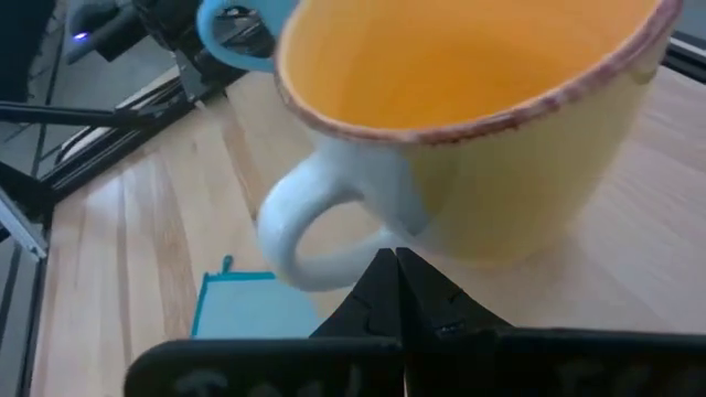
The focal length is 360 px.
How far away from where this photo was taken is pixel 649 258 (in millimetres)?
129

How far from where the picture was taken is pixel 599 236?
0.139 meters

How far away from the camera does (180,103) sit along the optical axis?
573 mm

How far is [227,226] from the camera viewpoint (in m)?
0.423

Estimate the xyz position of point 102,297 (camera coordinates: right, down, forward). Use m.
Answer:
(-0.317, 0.122, 0.445)

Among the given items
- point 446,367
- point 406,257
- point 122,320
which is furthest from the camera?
point 122,320

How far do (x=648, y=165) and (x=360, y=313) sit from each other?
0.147 meters

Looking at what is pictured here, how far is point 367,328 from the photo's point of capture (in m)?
0.061

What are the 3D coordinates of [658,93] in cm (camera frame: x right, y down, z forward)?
(13.7, -4.8, 15.9)

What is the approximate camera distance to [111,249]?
1.579ft

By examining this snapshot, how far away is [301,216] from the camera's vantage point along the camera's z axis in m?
0.093

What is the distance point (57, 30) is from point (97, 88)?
4.772ft

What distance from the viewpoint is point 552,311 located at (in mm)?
132

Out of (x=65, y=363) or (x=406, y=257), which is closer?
(x=406, y=257)

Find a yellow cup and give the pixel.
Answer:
(385, 238)

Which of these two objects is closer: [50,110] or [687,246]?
[687,246]
